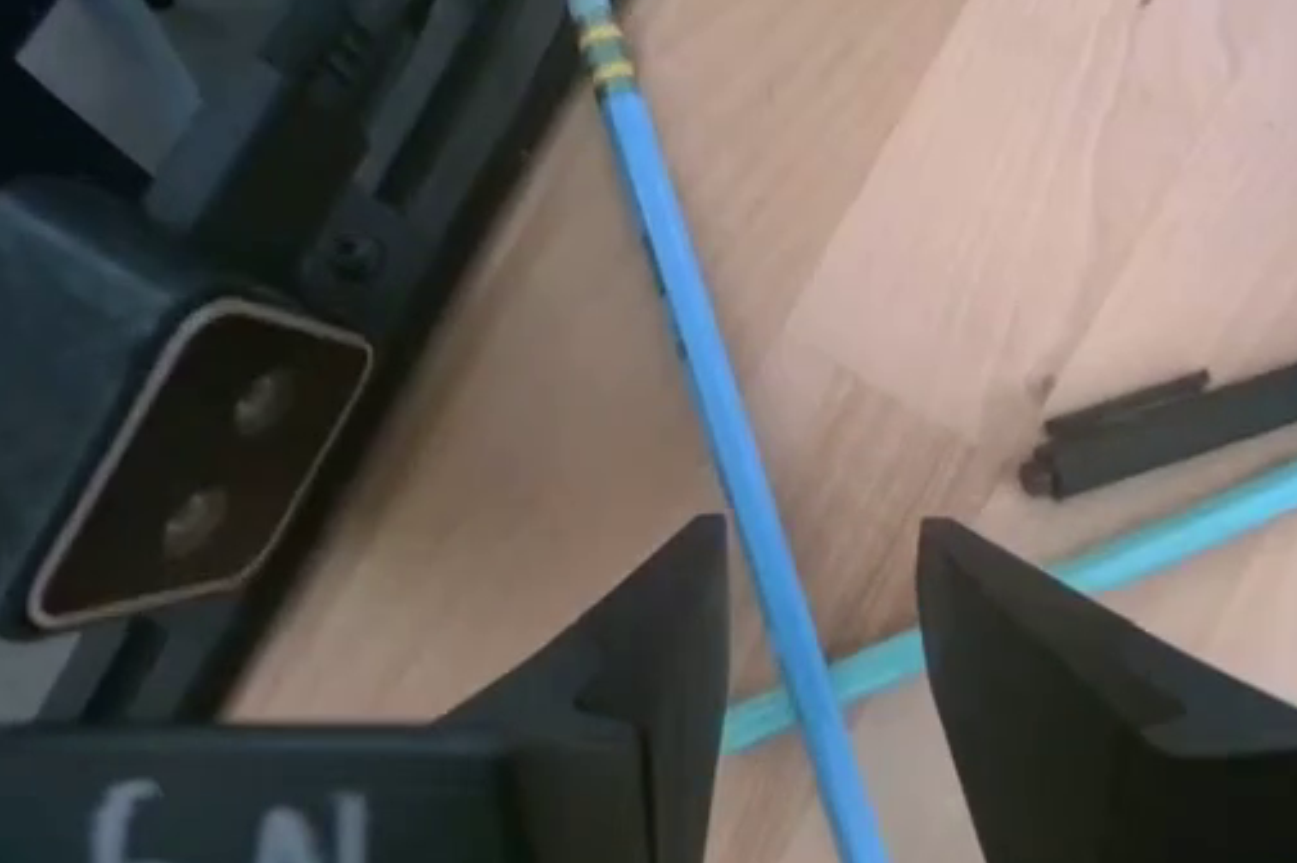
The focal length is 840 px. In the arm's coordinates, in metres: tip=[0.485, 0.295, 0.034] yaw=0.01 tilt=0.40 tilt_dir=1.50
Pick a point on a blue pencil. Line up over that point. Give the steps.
Blue pencil: at (782, 602)
Where the gripper would land: (793, 551)
Gap right in the picture ≈ -0.002 m
Gap up in the picture ≈ -0.009 m
Picture right, in the arm's axes = (cos(yaw), sin(yaw)) = (cos(0.01), sin(0.01)) = (1.000, 0.010)
Picture up, in the arm's axes = (-sin(yaw), cos(yaw)) = (-0.010, 1.000)
Move = gap right * picture right + gap up * picture up = -0.002 * (1.000, 0.010) + (-0.009) * (-0.010, 1.000) = (-0.002, -0.009) m
Target = tip + move = (0.485, 0.295) + (-0.002, -0.009) = (0.483, 0.286) m
Distance to move = sqrt((-0.002)^2 + (-0.009)^2) = 0.009 m
Lined up already (within 0.02 m)? 0.009 < 0.02, so yes
